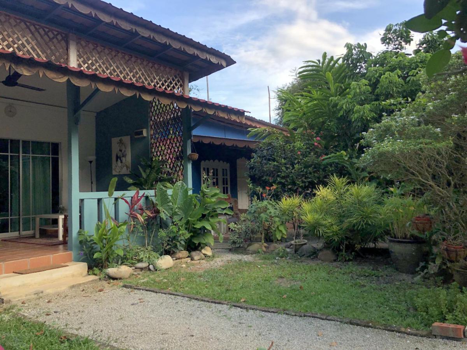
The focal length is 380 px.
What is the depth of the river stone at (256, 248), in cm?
771.1
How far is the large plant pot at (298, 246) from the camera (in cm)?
743.2
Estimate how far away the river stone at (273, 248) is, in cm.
777.0
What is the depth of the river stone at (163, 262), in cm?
630.7
